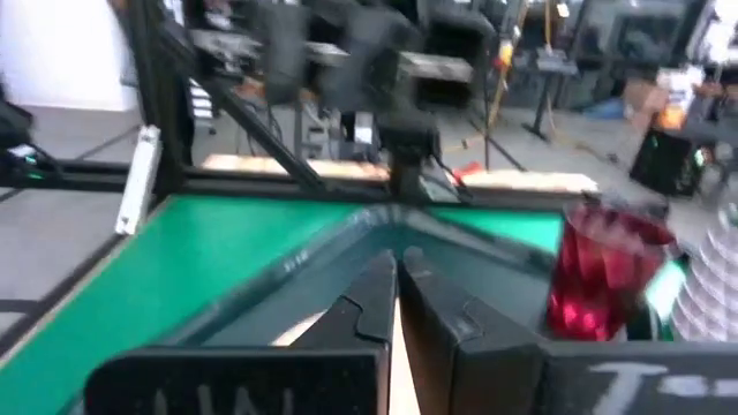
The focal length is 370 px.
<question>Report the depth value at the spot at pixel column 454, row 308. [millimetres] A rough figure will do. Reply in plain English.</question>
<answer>Depth: 70 millimetres.</answer>
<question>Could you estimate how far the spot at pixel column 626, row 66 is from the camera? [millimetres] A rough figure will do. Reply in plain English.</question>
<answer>About 4177 millimetres from the camera.</answer>
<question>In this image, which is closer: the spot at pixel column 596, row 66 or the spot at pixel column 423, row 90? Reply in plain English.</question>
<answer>The spot at pixel column 423, row 90, by the look of it.</answer>
